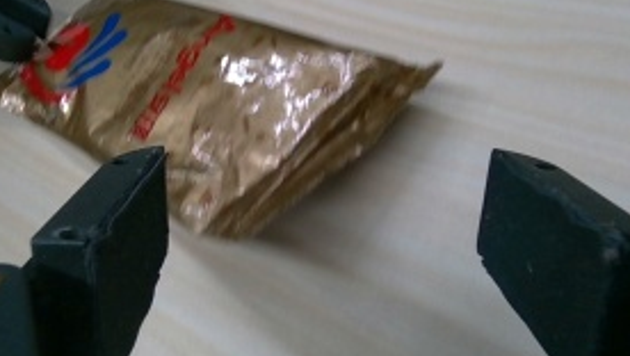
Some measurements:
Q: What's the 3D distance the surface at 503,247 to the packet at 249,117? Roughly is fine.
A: 11 cm
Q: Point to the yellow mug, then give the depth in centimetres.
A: I can't find the yellow mug in this picture.
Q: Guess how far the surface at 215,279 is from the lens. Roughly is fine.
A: 18 cm
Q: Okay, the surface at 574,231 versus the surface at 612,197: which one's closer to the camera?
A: the surface at 574,231
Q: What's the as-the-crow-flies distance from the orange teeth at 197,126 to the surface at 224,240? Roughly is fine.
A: I don't see any orange teeth in this image.
